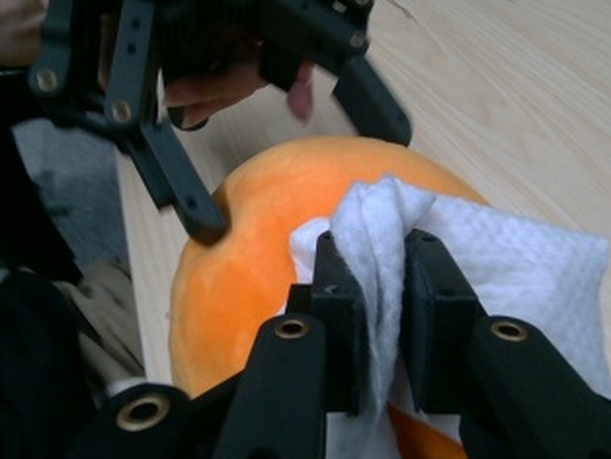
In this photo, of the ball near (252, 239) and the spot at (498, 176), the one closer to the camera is the ball near (252, 239).
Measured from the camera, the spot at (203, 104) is 20.6 centimeters away.
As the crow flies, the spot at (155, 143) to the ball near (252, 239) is 4.5 centimeters.
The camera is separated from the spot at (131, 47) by 14.1 centimeters.
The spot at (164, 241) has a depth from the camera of 25.7 centimeters.
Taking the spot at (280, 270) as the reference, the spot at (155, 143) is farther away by 2.7 centimeters.
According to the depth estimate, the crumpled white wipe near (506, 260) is 9.7 centimeters from the camera.
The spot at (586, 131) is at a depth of 24.7 centimeters.
